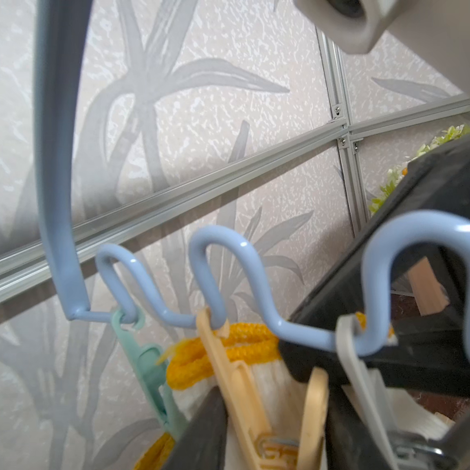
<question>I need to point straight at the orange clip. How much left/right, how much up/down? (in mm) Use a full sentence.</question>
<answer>Before approaching the orange clip, the arm must first move 2 millimeters to the right and 8 millimeters down.</answer>
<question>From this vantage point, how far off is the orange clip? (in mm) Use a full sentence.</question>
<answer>The orange clip sits 85 millimeters from the camera.</answer>
